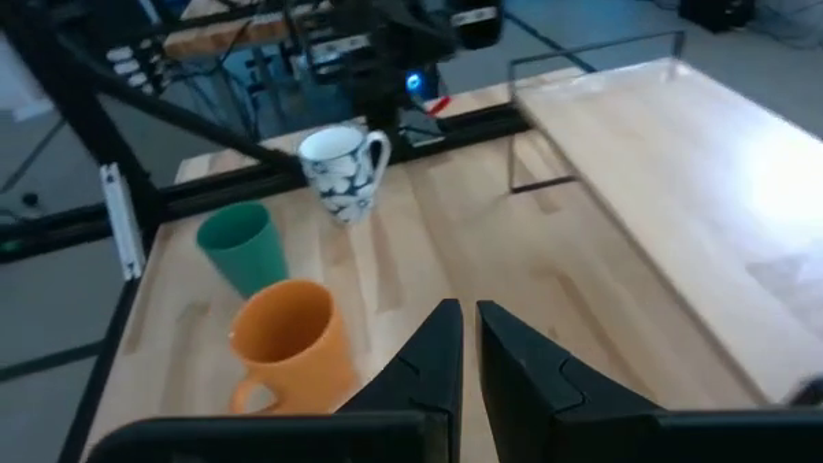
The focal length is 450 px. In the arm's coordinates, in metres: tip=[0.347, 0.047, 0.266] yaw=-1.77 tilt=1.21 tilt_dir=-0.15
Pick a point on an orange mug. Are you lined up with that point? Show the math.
Orange mug: at (299, 362)
Going straight down, the gripper lands: below the image
Gap right in the image ~ -0.141 m
Gap up in the image ~ 0.121 m
Image right, in the arm's axes = (cos(yaw), sin(yaw)) = (cos(-1.77), sin(-1.77)) = (-0.198, -0.980)
Image up, in the arm's axes = (-sin(yaw), cos(yaw)) = (0.980, -0.198)
Move = gap right * image right + gap up * image up = -0.141 * (-0.198, -0.980) + 0.121 * (0.980, -0.198) = (0.146, 0.114) m
Target = tip + move = (0.347, 0.047) + (0.146, 0.114) = (0.493, 0.161) m
Length of the move = sqrt(0.146**2 + 0.114**2) = 0.185 m
Lined up (within 0.02 m)? 0.185 >= 0.02, so no
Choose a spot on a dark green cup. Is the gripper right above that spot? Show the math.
Dark green cup: at (248, 256)
Going straight down, the gripper lands: below the image
Gap right in the image ~ -0.226 m
Gap up in the image ~ 0.252 m
Image right, in the arm's axes = (cos(yaw), sin(yaw)) = (cos(-1.77), sin(-1.77)) = (-0.198, -0.980)
Image up, in the arm's axes = (-sin(yaw), cos(yaw)) = (0.980, -0.198)
Move = gap right * image right + gap up * image up = -0.226 * (-0.198, -0.980) + 0.252 * (0.980, -0.198) = (0.292, 0.172) m
Target = tip + move = (0.347, 0.047) + (0.292, 0.172) = (0.639, 0.219) m
Length of the move = sqrt(0.292**2 + 0.172**2) = 0.339 m
Lined up (within 0.02 m)? 0.339 >= 0.02, so no
